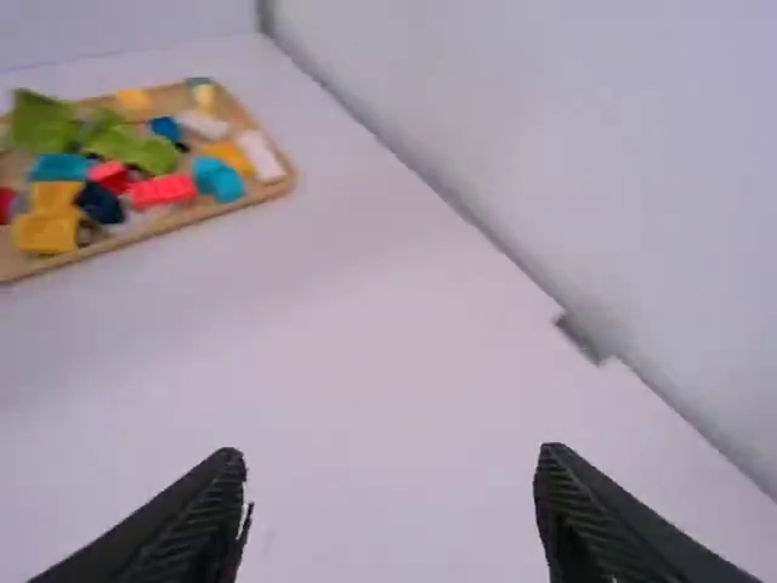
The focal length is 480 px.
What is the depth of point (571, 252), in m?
0.525
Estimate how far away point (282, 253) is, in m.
0.524
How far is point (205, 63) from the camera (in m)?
0.742
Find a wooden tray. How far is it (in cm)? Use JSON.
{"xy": [171, 100], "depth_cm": 66.1}
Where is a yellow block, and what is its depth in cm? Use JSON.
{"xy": [225, 151], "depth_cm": 58.4}
